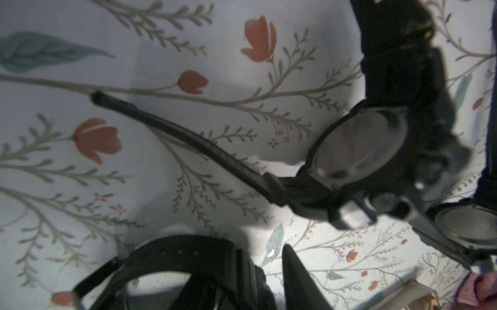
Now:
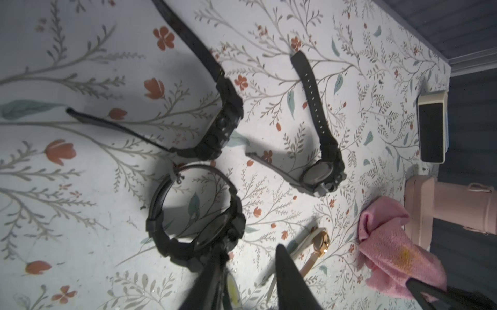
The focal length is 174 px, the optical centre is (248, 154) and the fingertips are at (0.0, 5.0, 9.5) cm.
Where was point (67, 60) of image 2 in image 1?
out of view
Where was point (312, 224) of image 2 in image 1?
[411, 276]
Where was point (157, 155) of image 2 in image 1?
[241, 162]
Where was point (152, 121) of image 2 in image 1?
[244, 104]
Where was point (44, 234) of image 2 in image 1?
[74, 259]
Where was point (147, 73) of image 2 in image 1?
[252, 5]
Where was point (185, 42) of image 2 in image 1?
out of view
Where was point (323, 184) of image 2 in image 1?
[495, 258]
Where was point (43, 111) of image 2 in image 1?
[70, 62]
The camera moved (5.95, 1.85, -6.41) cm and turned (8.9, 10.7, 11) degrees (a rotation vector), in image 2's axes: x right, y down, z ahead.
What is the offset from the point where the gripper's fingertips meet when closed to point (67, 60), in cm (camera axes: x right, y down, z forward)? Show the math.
Same point in image 1: out of view, so can't triangulate
Depth by eye ≈ 11.6 cm
Right of the camera ≈ -12.0 cm
Down from the camera ≈ -6.0 cm
Offset = (right, down, depth) - fingertips = (-12.0, -6.0, 11.6) - (0.0, 5.0, 9.5) = (-12.0, -11.0, 2.1) cm
Would the fingertips close on that exact spot? no
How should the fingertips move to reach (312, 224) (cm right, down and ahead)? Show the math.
Same point in image 1: (411, 276)
Lens distortion: small
Without the rotation = (411, 276) rotated by (-8.9, -10.7, -11) degrees = (392, 267)
Disparity in x = 392 - 312 = 80 px
Pixels from centre = 392 - 248 = 144 px
Depth = (focal length · move right - pixels from centre · move ahead) / disparity = (174 · 5.95 - 144 · (-6.41)) / 80 = (1035.3 - (-923.04)) / 80 = 1958.34 / 80 = 24.5 cm
Right of the camera ≈ 9.1 cm
Down from the camera ≈ 9.2 cm
Offset = (right, down, depth) - fingertips = (9.1, 9.2, 24.5) - (0.0, 5.0, 9.5) = (9.1, 4.2, 15.0) cm
Would the fingertips close on that exact spot? no
